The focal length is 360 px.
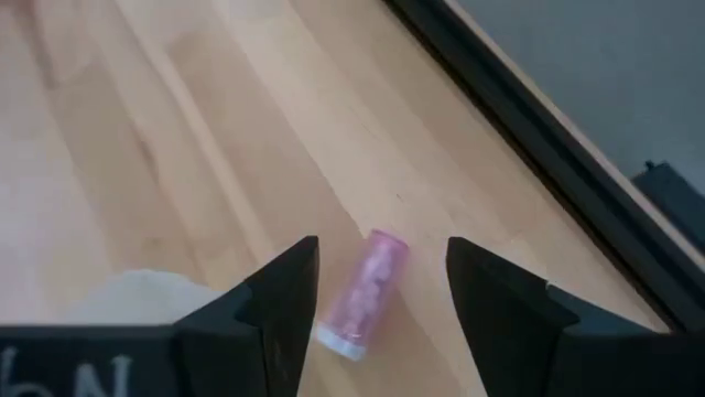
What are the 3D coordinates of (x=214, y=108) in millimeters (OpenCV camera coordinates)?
(-88, -57, 228)

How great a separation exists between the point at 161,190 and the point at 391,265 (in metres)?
0.150

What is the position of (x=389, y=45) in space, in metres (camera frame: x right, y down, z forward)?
(0.023, -0.094, 0.220)

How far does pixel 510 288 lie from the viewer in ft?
0.239

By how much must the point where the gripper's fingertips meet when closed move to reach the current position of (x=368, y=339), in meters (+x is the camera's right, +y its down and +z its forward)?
(-0.002, 0.052, 0.069)

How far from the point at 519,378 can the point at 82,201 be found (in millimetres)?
262

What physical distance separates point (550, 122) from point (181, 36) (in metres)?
0.243

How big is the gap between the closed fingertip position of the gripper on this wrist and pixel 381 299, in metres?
0.064

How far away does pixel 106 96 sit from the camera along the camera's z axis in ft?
0.805

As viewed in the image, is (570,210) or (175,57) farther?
(175,57)

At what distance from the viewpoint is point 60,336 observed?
35 millimetres

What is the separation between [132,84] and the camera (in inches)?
9.62

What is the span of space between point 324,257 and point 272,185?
0.053 m

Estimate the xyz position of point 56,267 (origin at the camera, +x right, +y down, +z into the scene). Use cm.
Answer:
(-18.2, 4.3, 21.8)

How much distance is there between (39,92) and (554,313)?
0.341 meters

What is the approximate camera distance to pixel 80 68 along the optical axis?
0.837ft

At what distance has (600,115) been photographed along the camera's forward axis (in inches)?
7.74

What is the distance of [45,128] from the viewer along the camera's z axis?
24.7 cm

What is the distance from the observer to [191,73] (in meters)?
0.238

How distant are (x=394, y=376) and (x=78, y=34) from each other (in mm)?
321

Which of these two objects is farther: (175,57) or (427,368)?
(175,57)

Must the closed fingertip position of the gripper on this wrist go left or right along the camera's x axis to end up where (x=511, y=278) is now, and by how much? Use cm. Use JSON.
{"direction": "right", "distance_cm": 2.5}

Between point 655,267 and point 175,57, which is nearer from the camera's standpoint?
point 655,267

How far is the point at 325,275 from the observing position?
19.0 cm

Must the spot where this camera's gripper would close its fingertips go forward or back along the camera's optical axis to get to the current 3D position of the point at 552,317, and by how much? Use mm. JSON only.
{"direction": "back", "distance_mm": 48}
